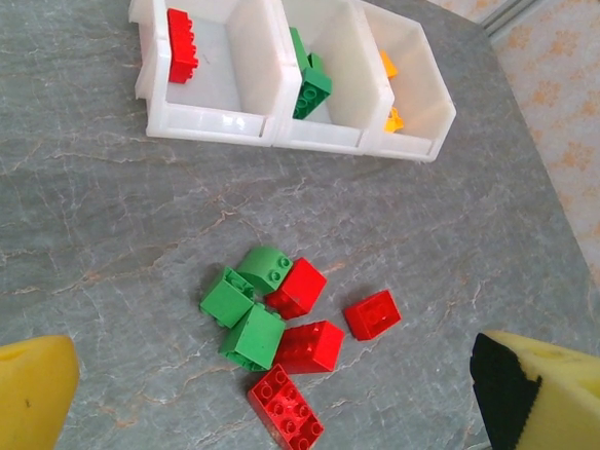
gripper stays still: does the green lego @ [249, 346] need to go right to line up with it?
Yes.
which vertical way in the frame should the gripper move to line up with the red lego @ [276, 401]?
Down.
